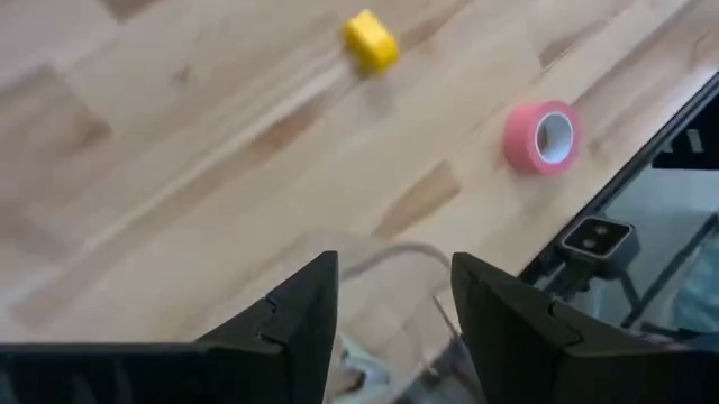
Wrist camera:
fingertips to the tape along approach axis	23 cm
lateral correction for the tape	right
vertical fingertip jog to the tape in wrist frame	1 cm up
